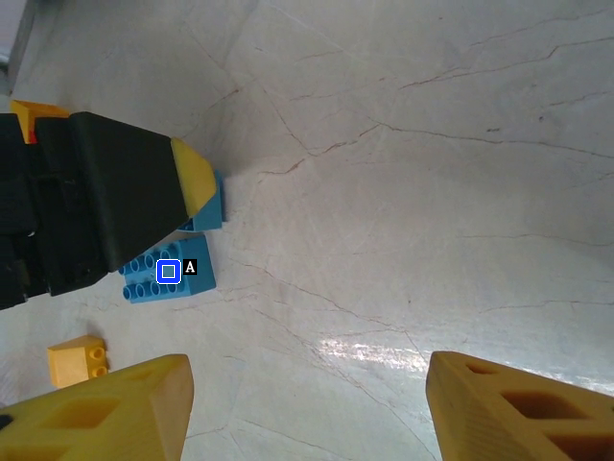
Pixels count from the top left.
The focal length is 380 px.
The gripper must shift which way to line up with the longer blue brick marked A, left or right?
Left
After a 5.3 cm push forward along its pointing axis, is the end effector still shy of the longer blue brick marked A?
Yes
